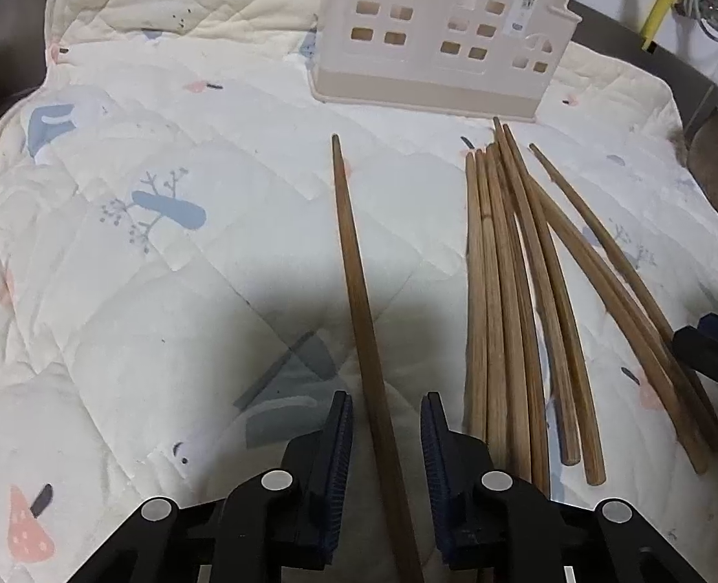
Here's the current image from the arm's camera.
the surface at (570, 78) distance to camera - 36 cm
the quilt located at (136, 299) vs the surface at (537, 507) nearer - The surface at (537, 507)
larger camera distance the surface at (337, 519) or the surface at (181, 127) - The surface at (181, 127)
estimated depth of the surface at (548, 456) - 13 cm
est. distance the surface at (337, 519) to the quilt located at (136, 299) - 12 cm
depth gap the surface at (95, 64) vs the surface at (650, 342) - 7 cm
